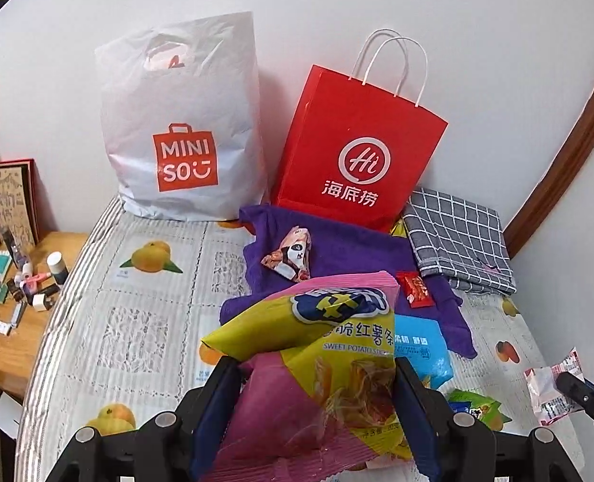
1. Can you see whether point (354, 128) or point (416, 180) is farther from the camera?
point (416, 180)
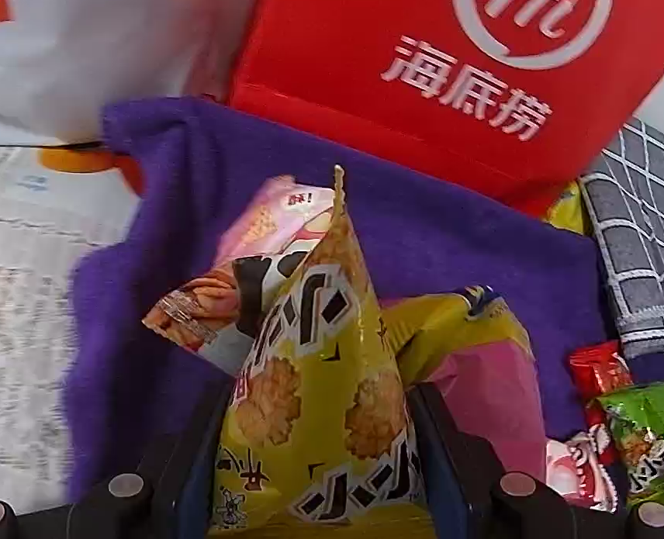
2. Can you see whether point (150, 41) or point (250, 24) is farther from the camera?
point (250, 24)
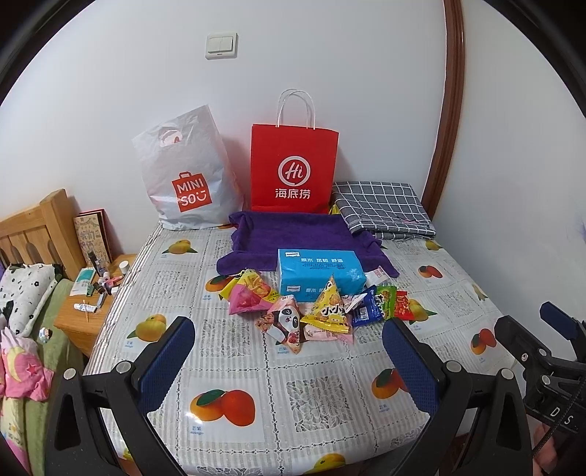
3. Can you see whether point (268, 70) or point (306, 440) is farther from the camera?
point (268, 70)
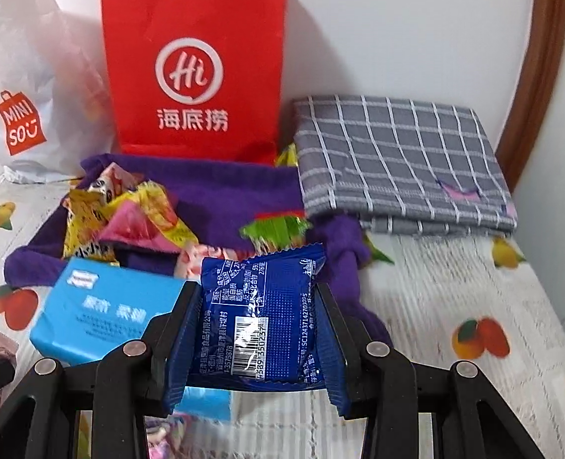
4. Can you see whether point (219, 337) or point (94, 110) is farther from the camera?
point (94, 110)
